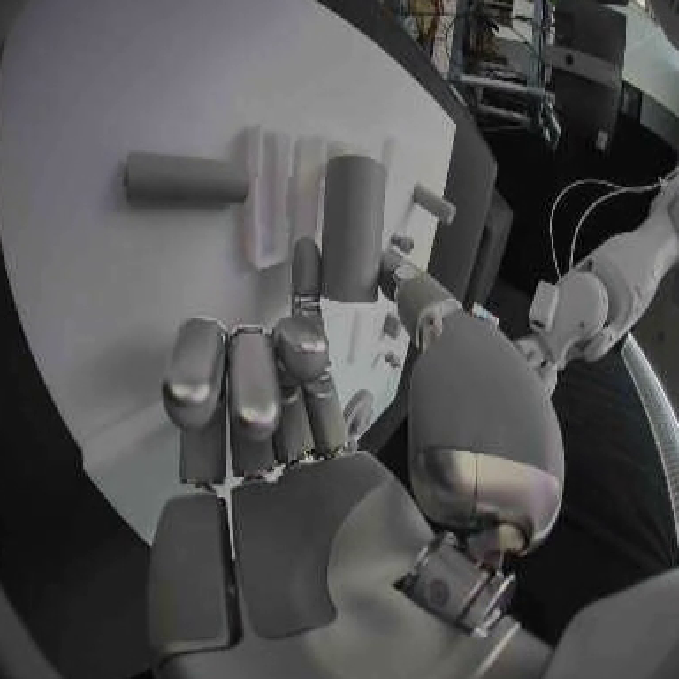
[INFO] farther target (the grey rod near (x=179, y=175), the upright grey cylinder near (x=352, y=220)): The upright grey cylinder.
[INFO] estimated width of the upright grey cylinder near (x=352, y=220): 3.2 centimetres.
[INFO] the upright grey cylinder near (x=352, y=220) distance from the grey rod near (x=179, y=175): 8.0 centimetres.
